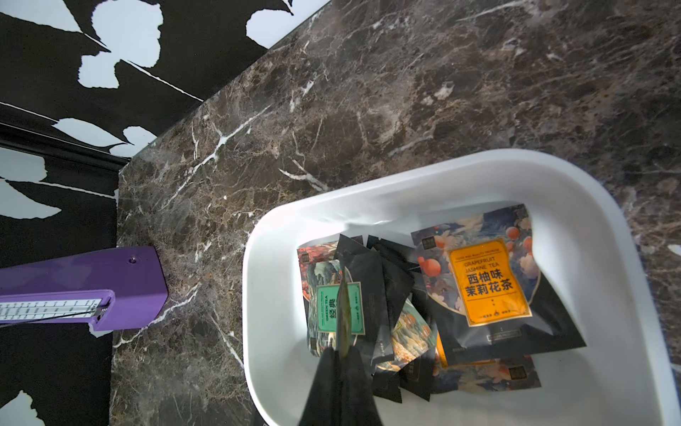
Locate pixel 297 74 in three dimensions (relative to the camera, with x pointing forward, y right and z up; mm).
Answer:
(301, -50, 169)

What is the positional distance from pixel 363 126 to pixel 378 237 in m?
0.109

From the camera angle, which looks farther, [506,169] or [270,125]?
[270,125]

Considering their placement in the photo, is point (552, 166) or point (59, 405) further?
point (59, 405)

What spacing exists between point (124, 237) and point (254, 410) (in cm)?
43.1

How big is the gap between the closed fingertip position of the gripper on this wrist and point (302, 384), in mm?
148

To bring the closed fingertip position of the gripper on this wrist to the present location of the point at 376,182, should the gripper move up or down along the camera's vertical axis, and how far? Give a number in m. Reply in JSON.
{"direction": "up", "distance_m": 0.073}

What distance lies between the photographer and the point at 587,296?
13.9 centimetres

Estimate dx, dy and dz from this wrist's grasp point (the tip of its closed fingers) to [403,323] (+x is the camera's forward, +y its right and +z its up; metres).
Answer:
(0.086, 0.050, -0.024)

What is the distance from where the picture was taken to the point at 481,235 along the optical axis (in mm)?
174

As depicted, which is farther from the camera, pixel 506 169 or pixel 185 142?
pixel 185 142

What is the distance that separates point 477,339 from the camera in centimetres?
16.2

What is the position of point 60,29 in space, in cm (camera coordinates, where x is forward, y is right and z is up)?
(29.4, -34.1, 21.7)

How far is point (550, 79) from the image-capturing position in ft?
0.579

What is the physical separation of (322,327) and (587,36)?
0.291 metres

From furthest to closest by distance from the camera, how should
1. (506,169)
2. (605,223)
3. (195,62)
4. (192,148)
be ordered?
1. (192,148)
2. (195,62)
3. (506,169)
4. (605,223)

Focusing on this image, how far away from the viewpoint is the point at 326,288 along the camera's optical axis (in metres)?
0.220

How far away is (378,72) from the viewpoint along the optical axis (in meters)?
0.246

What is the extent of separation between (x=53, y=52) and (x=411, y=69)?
0.462 m

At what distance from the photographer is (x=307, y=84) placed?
0.957 ft

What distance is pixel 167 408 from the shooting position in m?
0.351

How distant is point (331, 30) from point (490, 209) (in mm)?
256

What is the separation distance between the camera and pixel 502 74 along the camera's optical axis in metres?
0.192

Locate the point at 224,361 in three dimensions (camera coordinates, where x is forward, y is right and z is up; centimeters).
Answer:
(30.6, -14.4, -17.1)

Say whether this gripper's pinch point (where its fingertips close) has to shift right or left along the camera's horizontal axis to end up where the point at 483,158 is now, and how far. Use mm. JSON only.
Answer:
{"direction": "right", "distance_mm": 82}

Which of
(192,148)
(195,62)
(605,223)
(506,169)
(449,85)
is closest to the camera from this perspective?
(605,223)

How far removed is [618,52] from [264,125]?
0.329 m
